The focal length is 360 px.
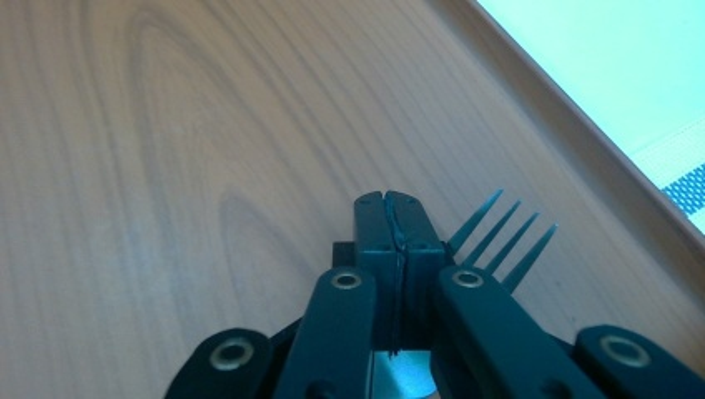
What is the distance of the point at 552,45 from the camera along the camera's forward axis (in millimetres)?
150

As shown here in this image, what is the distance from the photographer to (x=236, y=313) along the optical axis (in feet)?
0.368

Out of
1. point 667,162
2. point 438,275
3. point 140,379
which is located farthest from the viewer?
point 667,162

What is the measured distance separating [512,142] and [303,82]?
0.083 meters

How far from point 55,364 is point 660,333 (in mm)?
180

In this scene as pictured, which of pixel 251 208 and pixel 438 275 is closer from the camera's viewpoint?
pixel 438 275

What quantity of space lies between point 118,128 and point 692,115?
21.8 cm

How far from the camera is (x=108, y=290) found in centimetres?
11.6

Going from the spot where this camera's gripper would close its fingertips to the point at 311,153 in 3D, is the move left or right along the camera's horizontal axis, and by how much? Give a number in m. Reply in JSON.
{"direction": "left", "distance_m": 0.023}

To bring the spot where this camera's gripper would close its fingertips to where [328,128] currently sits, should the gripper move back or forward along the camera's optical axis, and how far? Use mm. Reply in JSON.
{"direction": "forward", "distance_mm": 23}

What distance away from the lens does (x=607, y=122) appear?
0.136 m

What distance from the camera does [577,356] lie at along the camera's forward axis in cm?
5.5

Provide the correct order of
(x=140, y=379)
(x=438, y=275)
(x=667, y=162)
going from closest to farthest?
1. (x=438, y=275)
2. (x=140, y=379)
3. (x=667, y=162)

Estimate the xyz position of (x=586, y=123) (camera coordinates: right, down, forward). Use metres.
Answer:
(0.078, -0.025, 0.119)

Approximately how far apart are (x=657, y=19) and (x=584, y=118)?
0.263 ft

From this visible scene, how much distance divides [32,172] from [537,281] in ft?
0.594

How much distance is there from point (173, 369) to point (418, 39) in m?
0.148

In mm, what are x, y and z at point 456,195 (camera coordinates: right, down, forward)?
(36, -1, 124)

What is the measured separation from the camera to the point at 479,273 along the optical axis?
0.233 feet

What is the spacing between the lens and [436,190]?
125mm

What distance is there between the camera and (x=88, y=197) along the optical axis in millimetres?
129

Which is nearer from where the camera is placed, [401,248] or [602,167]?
[401,248]

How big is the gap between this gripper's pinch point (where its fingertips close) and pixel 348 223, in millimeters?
14

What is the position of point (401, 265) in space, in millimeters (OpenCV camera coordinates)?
(11, 14, 77)

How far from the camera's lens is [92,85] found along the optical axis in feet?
0.482

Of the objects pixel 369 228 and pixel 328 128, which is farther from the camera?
pixel 328 128

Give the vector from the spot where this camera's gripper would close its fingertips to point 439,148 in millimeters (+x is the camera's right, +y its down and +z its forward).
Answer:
(23, -25, 18)
